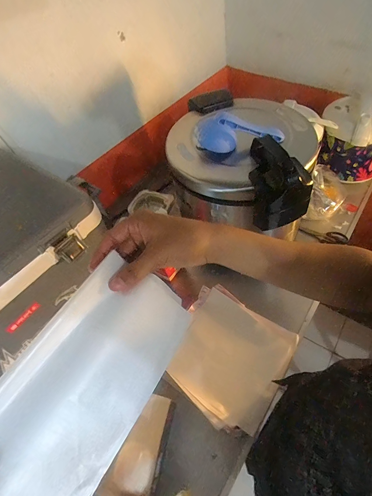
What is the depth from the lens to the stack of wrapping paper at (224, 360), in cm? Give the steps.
Edge pixels: (266, 318), (213, 425)
Actual size parallel to the image plane ≈ 30.3 cm
Apparent size = √((266 - 213)² + (425 - 318)²) = 119 px
Focal length ≈ 280 px
Distance from the camera = focal length × actual size / apparent size = 280 × 30.3 / 119 = 71.3 cm
